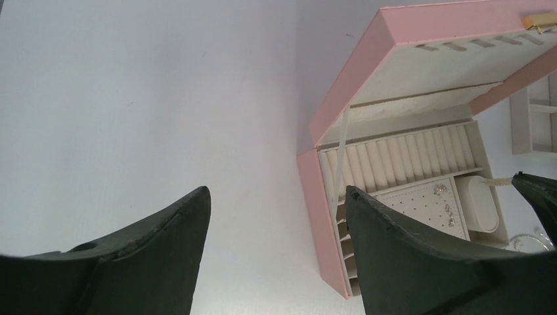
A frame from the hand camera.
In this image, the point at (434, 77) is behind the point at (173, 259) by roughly 169 mm.
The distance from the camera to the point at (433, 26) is 170 mm.
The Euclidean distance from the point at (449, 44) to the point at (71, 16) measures 431 mm.
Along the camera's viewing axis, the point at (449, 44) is 200 mm out.
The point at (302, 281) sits 377 mm from the camera.
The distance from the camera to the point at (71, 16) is 358 mm.
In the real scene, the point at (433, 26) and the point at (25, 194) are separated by 435 mm, point to point.
